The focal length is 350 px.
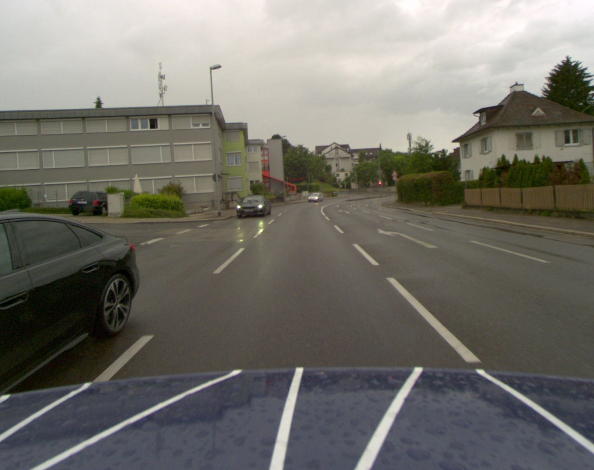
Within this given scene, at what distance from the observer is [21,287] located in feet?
9.58

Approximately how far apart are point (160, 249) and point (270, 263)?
14.3ft

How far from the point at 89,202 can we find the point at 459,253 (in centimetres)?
2059

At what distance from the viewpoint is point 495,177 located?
20.1 m

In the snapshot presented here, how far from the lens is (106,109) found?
106ft

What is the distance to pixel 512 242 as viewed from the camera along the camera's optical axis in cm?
1008

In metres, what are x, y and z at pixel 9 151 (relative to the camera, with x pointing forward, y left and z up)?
(32.26, 26.76, 7.83)

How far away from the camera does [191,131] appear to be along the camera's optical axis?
3410 centimetres

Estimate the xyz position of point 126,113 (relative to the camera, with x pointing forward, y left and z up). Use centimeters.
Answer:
(3270, 1635, 1167)

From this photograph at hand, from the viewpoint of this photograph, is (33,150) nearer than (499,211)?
No

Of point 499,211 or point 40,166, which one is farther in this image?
point 40,166

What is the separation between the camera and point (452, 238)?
11.3 m

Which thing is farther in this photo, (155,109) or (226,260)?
(155,109)

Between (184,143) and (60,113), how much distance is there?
11.4m

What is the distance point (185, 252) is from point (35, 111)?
32.3 metres

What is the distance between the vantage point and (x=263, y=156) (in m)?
60.7

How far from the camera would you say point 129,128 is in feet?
110

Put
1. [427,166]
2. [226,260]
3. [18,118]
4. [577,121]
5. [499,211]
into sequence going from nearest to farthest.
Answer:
1. [226,260]
2. [499,211]
3. [577,121]
4. [18,118]
5. [427,166]

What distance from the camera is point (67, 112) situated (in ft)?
105

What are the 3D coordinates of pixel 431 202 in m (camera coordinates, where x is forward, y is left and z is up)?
(27.79, -10.70, 2.70)

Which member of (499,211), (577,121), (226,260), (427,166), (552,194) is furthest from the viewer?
(427,166)

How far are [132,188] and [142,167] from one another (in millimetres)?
2213

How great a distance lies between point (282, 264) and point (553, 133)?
99.1 feet
